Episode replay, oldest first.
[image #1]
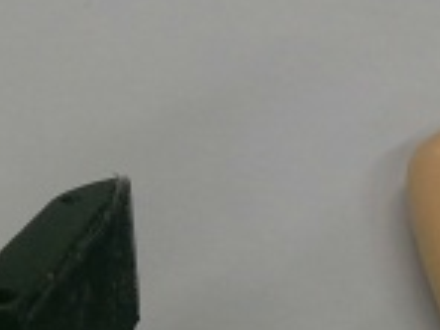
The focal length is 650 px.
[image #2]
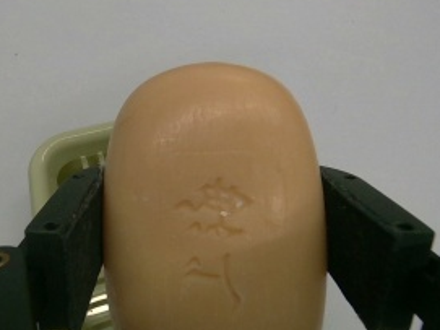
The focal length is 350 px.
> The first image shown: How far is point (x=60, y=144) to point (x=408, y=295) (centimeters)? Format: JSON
{"value_cm": 12.1}
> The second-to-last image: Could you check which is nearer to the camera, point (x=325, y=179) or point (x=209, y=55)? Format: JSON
{"value": "point (x=325, y=179)"}
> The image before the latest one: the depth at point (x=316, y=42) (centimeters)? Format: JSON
{"value_cm": 24.6}
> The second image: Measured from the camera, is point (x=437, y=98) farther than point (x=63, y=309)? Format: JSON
{"value": true}
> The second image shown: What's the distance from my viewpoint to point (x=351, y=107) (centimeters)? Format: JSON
{"value_cm": 23.7}
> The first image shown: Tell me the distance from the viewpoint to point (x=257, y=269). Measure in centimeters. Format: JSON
{"value_cm": 18.9}
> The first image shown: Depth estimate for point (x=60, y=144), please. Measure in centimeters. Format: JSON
{"value_cm": 21.9}
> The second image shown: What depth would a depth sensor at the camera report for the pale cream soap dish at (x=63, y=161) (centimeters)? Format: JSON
{"value_cm": 16.5}
